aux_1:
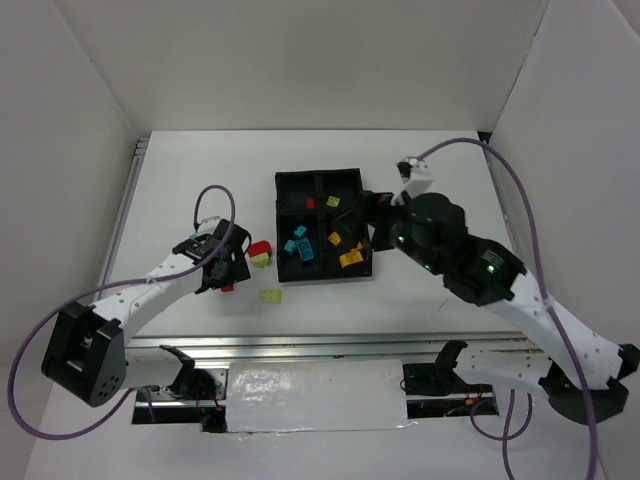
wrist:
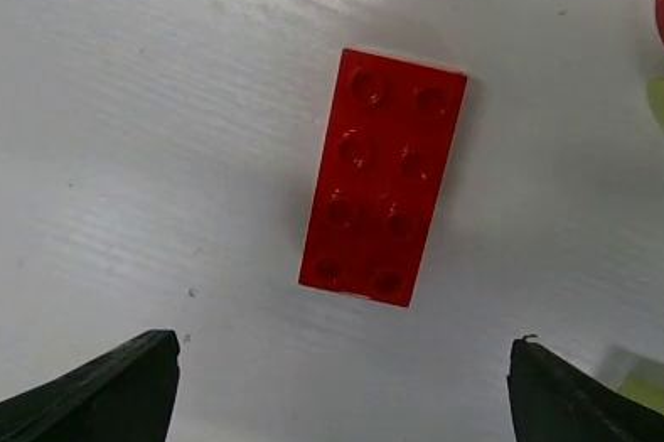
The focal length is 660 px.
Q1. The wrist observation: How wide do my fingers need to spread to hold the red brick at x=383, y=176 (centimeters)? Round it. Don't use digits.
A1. three centimetres

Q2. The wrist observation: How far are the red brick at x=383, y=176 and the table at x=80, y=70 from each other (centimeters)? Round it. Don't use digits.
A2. nine centimetres

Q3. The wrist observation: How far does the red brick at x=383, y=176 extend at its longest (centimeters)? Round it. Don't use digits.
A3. six centimetres

